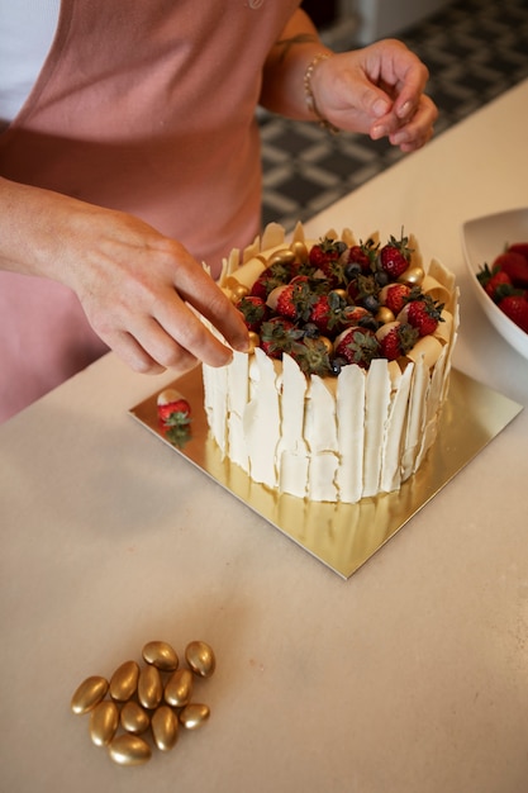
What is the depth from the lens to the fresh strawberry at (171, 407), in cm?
89.4
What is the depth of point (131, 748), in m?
0.611
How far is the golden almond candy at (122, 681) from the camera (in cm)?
65.3
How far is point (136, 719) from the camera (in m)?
0.631
